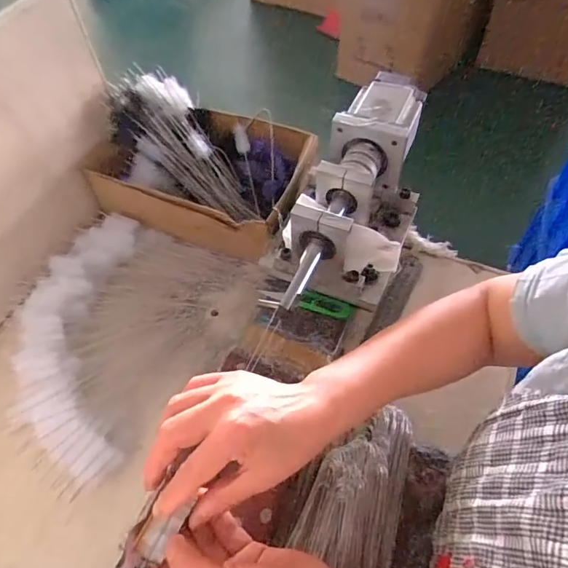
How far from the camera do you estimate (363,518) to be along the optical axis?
41.2 cm

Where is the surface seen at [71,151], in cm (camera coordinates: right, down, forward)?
(-28.3, -17.7, 60.6)

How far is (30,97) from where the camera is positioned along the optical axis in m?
0.537

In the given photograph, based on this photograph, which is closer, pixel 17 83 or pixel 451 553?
pixel 451 553

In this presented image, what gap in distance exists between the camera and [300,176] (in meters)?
0.586

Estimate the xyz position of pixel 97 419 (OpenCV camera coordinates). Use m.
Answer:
(-0.201, 0.147, 0.483)

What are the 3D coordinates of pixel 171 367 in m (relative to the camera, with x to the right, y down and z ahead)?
(-0.135, 0.100, 0.537)

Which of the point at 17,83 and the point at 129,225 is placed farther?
the point at 129,225

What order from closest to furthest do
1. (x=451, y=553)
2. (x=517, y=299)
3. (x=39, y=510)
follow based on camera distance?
(x=451, y=553), (x=517, y=299), (x=39, y=510)

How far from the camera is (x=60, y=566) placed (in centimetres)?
43.7

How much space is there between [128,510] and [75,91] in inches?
19.80

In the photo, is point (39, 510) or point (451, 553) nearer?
point (451, 553)

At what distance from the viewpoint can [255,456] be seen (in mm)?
290

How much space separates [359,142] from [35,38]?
14.82 inches

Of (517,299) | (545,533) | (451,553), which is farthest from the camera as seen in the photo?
(517,299)

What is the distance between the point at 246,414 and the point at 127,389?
270 mm

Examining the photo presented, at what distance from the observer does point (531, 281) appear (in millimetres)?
343

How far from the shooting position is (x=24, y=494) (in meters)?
0.473

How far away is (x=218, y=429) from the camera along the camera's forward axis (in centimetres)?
28.4

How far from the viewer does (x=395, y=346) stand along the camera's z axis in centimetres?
35.2

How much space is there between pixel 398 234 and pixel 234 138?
0.922 ft

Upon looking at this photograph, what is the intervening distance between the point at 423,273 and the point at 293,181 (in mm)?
214

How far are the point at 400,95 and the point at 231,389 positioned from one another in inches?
15.98
